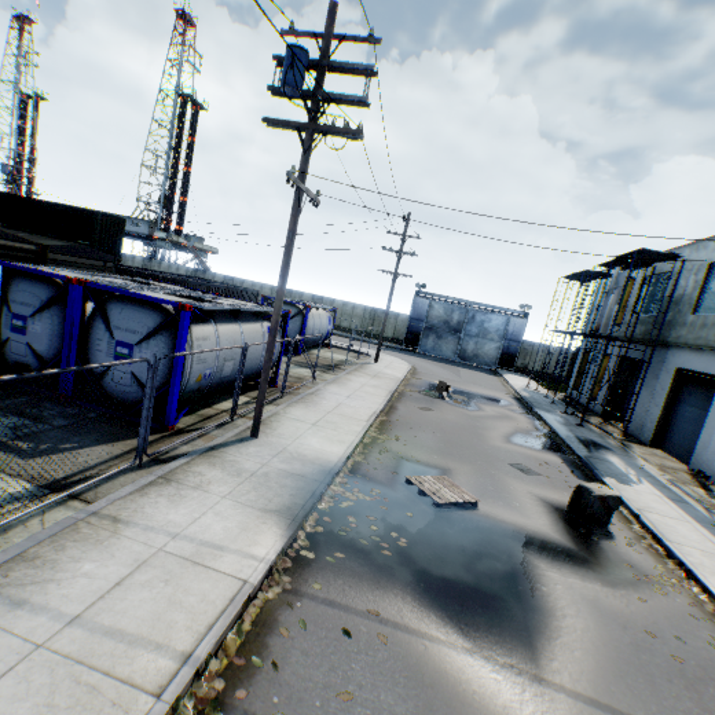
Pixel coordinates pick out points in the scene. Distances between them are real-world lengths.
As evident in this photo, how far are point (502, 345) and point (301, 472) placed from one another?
39.7 metres

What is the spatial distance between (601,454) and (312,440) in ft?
41.1

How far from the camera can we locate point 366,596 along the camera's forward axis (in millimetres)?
6300

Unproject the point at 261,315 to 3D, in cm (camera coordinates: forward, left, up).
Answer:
(1514, 334, 141)

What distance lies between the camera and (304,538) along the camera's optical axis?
737cm

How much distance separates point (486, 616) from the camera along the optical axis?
6.48m

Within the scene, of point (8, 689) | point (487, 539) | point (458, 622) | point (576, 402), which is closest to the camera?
point (8, 689)

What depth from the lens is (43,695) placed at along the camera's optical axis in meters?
3.65

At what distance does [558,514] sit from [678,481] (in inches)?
325

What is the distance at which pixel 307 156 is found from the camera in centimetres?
1011

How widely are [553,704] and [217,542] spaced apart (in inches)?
188

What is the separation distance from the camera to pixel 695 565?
9.44m

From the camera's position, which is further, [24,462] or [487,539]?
[487,539]

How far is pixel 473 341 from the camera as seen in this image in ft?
152

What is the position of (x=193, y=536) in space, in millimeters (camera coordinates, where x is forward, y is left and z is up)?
(6390, 2479, -2704)

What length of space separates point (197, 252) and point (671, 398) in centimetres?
6275

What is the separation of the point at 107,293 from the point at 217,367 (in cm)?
366

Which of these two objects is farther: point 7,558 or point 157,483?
point 157,483

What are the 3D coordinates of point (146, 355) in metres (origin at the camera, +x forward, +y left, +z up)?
(10.10, 4.97, 0.03)

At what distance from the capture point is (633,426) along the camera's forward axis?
2382cm

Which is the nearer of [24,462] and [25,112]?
[24,462]

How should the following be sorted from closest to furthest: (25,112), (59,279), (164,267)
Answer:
(59,279)
(164,267)
(25,112)

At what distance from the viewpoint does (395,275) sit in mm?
29268
